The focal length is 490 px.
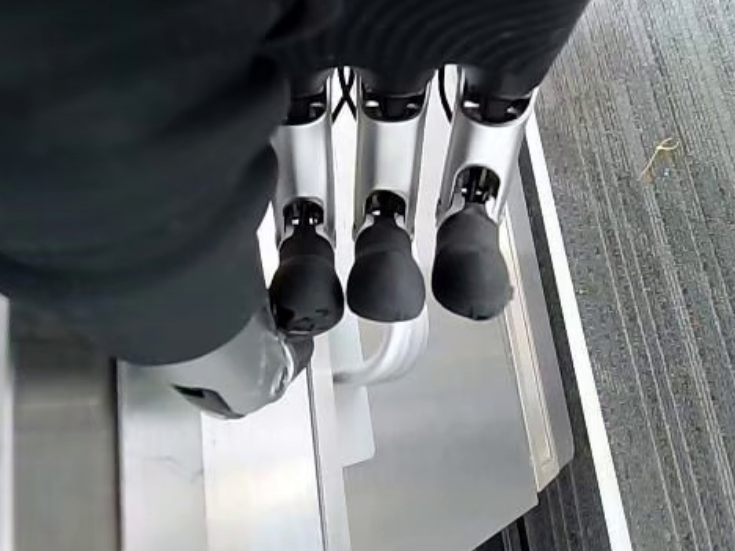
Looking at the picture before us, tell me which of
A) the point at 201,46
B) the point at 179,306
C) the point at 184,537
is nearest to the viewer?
the point at 201,46

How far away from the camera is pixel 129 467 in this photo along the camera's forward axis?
115mm

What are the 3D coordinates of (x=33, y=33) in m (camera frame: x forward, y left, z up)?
(0.047, 0.033, 0.024)

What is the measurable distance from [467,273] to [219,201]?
0.228 ft

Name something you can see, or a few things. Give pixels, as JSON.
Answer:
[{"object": "dishwasher door handle", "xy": [390, 350]}]

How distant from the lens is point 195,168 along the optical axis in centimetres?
6.0

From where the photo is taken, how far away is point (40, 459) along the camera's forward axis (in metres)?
0.106

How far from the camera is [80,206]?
0.192 ft

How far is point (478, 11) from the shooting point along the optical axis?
0.233ft

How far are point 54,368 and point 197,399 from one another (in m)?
0.032

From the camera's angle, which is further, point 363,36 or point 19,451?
point 19,451

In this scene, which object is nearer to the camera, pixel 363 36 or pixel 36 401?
pixel 363 36

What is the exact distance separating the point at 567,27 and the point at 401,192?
0.065m

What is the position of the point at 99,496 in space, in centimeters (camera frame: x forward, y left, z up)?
(11.2, 6.2, -5.2)

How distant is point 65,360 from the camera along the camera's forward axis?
0.347 ft

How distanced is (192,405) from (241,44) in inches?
3.59

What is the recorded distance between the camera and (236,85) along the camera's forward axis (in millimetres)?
60

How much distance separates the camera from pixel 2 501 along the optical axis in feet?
0.285
